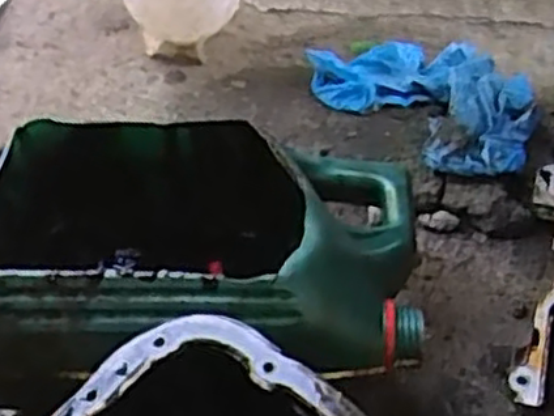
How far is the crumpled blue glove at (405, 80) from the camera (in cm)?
76.3
